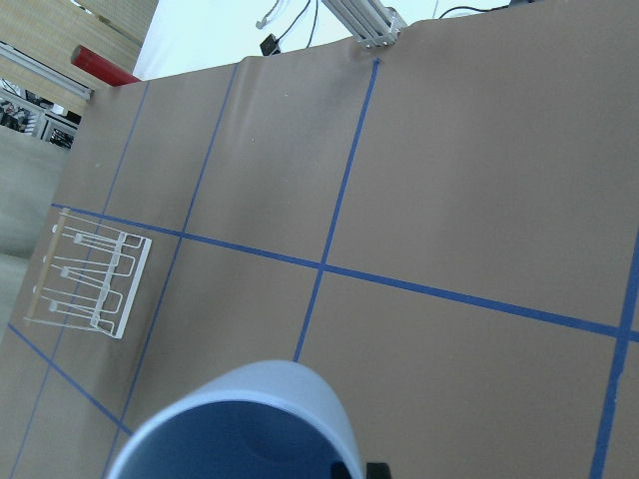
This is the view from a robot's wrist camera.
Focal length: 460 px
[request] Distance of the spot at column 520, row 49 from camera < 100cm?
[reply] Yes.
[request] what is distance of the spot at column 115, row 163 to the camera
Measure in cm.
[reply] 127.9cm.
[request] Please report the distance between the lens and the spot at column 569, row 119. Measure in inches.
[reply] 20.9in.
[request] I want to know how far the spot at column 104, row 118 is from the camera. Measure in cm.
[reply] 142.0cm.
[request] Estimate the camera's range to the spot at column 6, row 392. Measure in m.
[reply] 1.312m.
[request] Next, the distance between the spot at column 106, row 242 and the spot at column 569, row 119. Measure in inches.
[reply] 42.2in.
